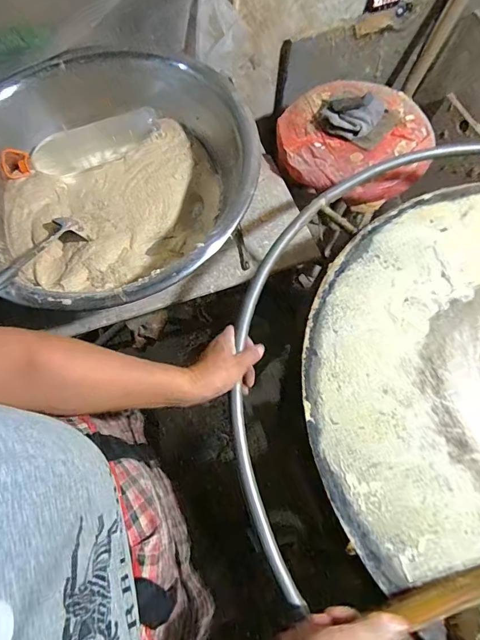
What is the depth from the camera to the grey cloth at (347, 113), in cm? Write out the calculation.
Edge pixels: (317, 120), (386, 109)
Physical span parallel to the image plane ≈ 14.9 cm
Span in the image = √((386 − 317)² + (120 − 109)²) = 70 px
Focal length ≈ 390 px
Distance from the camera = focal length × physical span ÷ span in the image = 390 × 14.9 ÷ 70 = 83.0 cm
